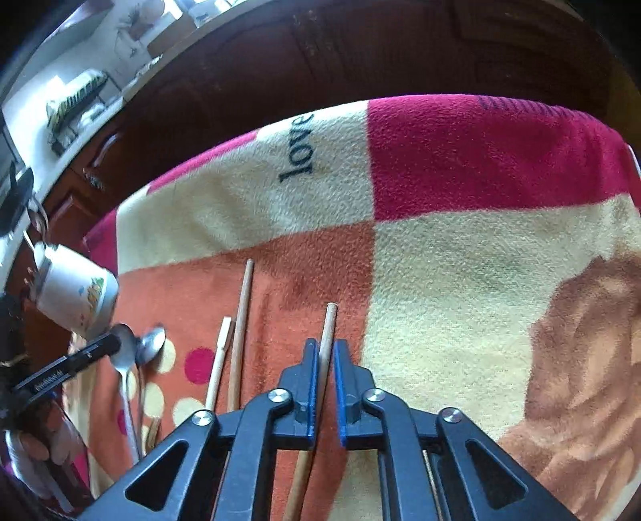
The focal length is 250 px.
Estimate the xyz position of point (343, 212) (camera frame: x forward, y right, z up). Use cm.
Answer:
(14.3, 1.2, 4.3)

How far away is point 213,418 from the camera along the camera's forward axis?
6.4cm

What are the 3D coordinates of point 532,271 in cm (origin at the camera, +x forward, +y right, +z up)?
(10.0, 11.6, 0.8)

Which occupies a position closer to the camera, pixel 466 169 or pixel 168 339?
pixel 466 169

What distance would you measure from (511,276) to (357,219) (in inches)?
3.75

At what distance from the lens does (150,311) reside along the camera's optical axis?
20.0 cm

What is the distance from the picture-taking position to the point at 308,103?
26.58 inches

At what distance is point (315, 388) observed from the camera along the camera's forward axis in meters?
0.086

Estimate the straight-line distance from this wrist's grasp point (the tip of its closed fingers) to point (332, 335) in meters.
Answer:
0.011

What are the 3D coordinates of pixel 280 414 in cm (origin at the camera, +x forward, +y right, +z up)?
(7.3, -1.4, -4.3)

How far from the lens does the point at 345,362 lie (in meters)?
0.099

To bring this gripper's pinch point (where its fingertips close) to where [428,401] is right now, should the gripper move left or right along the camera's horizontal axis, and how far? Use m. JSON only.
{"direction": "right", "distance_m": 0.050}

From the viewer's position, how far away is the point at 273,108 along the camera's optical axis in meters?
0.699

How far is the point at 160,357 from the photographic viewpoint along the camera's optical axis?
6.78 inches

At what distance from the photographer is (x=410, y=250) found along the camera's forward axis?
0.129 meters

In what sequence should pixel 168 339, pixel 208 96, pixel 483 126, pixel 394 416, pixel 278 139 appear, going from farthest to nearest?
pixel 208 96 → pixel 168 339 → pixel 278 139 → pixel 483 126 → pixel 394 416

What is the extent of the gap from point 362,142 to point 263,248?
97 mm

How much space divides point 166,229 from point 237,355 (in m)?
0.155

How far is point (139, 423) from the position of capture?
150 millimetres

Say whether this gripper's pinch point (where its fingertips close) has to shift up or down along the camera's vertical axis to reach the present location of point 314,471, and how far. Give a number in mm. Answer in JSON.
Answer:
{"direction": "down", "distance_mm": 59}

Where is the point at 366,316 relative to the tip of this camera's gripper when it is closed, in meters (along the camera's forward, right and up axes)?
(0.002, 0.023, 0.019)

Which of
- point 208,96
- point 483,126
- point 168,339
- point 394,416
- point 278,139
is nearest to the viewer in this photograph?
point 394,416

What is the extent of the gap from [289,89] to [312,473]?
916 mm

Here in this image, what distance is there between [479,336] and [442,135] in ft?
0.383

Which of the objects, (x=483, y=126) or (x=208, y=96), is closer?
(x=483, y=126)

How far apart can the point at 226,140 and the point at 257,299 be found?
0.977 meters

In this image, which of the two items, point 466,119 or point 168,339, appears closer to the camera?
point 466,119
